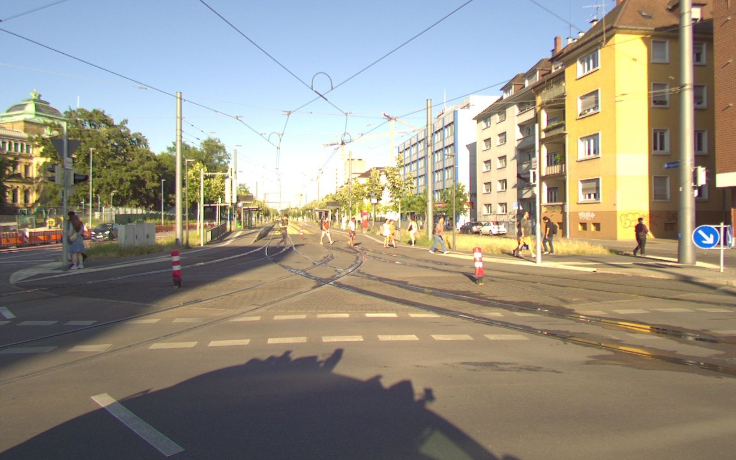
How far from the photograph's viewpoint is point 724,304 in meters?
9.01

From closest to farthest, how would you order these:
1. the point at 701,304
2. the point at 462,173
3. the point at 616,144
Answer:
the point at 701,304 < the point at 616,144 < the point at 462,173

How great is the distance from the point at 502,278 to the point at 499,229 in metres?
38.0

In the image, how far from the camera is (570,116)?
4009cm

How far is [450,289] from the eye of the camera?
10.6 meters

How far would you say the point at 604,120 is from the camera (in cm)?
3584

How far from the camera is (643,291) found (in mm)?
10298

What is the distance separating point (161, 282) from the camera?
12.1m

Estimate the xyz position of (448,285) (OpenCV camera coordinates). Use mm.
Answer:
(1885, 1244, 11289)

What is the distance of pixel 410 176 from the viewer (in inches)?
1391

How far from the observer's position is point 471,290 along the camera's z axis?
10.4 meters

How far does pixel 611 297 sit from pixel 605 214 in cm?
2951

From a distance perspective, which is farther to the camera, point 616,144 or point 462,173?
point 462,173

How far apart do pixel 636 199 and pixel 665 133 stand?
534 centimetres

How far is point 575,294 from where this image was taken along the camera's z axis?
32.6ft

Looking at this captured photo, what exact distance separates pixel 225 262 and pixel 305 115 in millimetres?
6171

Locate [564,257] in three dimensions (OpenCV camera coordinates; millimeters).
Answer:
(8032, 1077, 19980)

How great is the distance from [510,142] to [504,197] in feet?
20.9

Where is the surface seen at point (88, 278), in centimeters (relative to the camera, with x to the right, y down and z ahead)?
(-783, 131, 1302)

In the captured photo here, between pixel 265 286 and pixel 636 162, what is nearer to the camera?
pixel 265 286

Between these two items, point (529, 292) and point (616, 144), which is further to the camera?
point (616, 144)

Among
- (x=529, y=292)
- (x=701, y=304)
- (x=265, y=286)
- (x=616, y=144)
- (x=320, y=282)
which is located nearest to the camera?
(x=701, y=304)

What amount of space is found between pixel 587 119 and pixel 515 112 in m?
17.0
